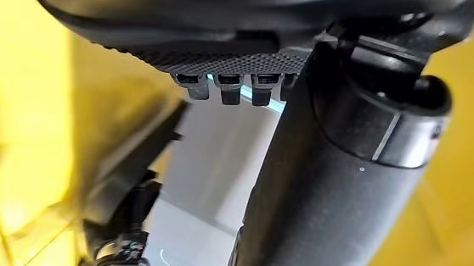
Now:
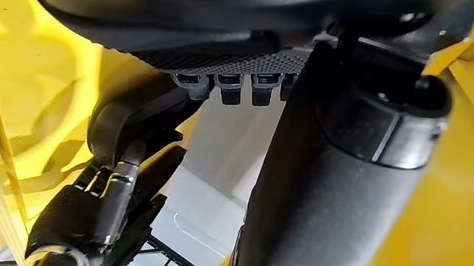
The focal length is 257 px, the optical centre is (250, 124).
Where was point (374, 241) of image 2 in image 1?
on the gripper
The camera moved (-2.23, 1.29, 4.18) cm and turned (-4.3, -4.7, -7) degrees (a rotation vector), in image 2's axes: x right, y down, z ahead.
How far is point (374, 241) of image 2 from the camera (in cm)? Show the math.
Match in image 1: it moves with the camera, so can't triangulate
Depth by eye ≈ 7.1 cm
